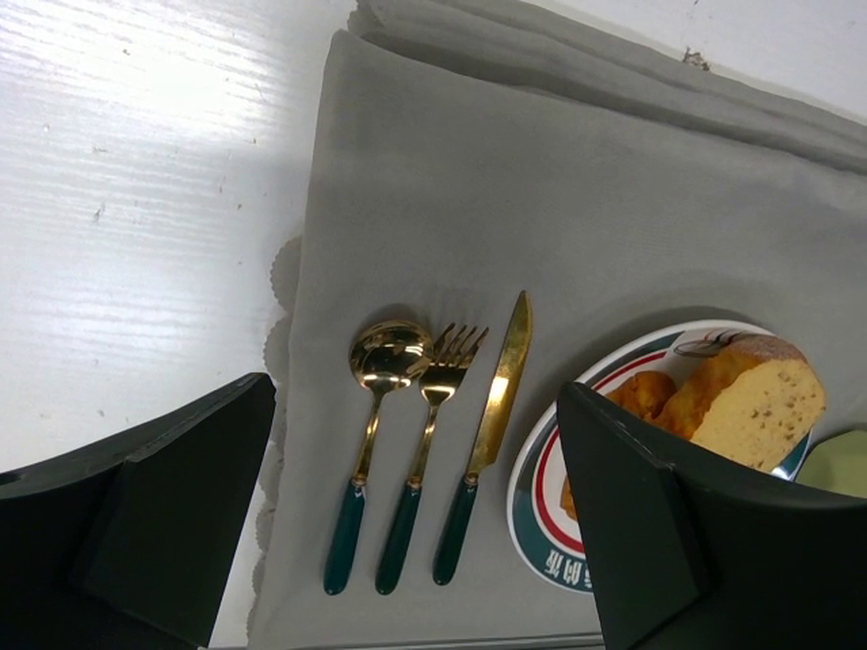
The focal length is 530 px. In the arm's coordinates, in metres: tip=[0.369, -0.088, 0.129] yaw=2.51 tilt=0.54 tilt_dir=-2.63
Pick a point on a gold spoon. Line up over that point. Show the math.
Gold spoon: at (389, 355)
Where the gripper would land: (368, 283)
Error right in the image ~ 0.008 m
Error up in the image ~ -0.034 m
Image right, in the arm's axes = (cos(yaw), sin(yaw)) = (cos(2.51), sin(2.51)) = (-0.807, 0.590)
Image up, in the arm's axes = (-sin(yaw), cos(yaw)) = (-0.590, -0.807)
Move = error right * image right + error up * image up = 0.008 * (-0.807, 0.590) + (-0.034) * (-0.590, -0.807) = (0.014, 0.032) m
New position = tip + move = (0.369, -0.088) + (0.014, 0.032) = (0.383, -0.056) m
Length of the move = sqrt(0.014**2 + 0.032**2) = 0.035 m
Lined up to begin with (within 0.02 m)? 0.035 >= 0.02, so no
